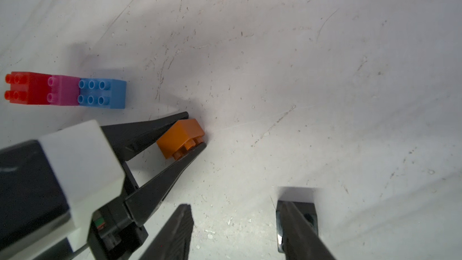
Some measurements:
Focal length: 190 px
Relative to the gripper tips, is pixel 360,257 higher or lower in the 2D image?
lower
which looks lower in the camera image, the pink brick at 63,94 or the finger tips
the finger tips
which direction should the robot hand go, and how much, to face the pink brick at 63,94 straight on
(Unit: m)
left by 0.190 meters and up by 0.004 meters
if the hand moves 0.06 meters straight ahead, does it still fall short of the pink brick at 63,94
yes
